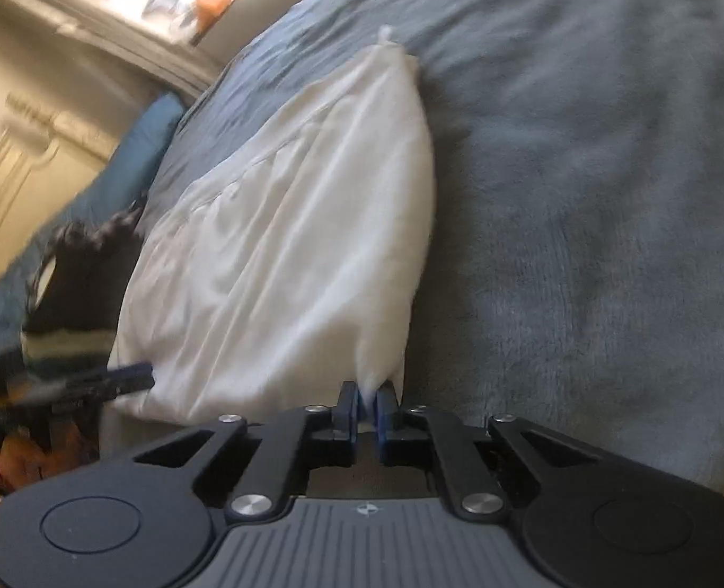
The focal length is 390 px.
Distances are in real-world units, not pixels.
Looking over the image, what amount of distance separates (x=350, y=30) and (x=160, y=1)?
233.2 centimetres

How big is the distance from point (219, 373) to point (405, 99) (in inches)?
7.56

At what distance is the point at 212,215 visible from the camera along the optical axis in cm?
36.6

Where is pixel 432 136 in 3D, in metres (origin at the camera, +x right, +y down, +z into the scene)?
(0.041, -0.091, 0.216)

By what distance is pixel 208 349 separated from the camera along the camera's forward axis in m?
0.239

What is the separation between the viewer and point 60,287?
0.612 meters

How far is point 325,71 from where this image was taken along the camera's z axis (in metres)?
0.390

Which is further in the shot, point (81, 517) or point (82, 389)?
point (82, 389)

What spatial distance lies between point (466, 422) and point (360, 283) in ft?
0.216

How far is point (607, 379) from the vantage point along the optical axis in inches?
4.25

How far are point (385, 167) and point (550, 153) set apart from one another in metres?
0.083

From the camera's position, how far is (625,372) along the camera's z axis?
4.11 inches

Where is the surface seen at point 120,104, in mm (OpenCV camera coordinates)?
(-1194, -934, 1524)

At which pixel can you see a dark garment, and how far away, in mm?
(79, 272), 667 mm

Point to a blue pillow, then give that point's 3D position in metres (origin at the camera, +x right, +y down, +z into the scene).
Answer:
(105, 181), at (-0.757, -0.332, 0.957)

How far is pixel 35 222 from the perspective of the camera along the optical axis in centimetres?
110.9

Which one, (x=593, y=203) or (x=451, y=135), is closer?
(x=593, y=203)

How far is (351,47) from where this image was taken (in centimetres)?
37.7

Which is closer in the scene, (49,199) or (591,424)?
(591,424)
